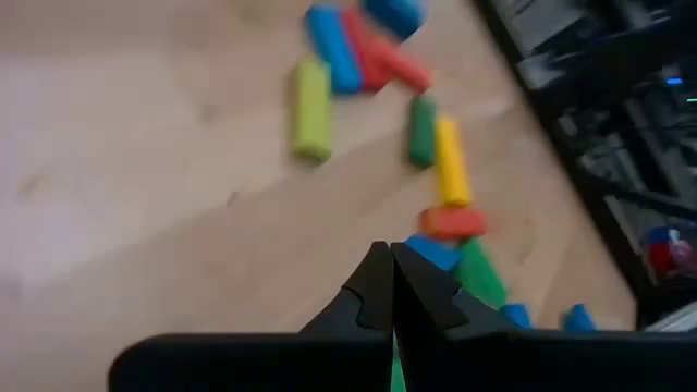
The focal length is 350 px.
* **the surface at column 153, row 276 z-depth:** 163 mm.
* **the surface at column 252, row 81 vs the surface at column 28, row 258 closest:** The surface at column 28, row 258.
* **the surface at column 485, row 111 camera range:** 474 mm.
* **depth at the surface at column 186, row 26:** 218 mm.
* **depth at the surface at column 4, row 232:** 135 mm.
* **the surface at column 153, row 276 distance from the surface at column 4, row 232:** 55 mm.
